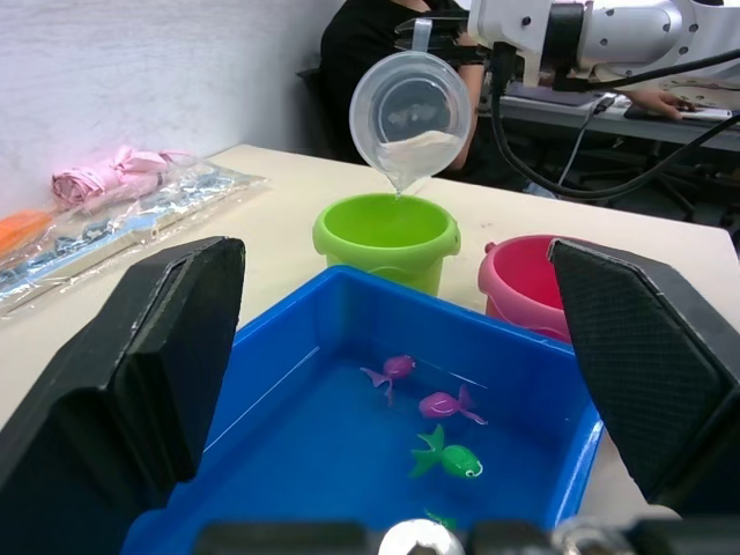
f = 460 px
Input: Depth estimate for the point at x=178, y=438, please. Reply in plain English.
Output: About 6.5cm.
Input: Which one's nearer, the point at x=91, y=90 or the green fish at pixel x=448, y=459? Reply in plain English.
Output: I'd say the green fish at pixel x=448, y=459.
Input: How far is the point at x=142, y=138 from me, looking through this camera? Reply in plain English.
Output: Depth: 67.5cm.
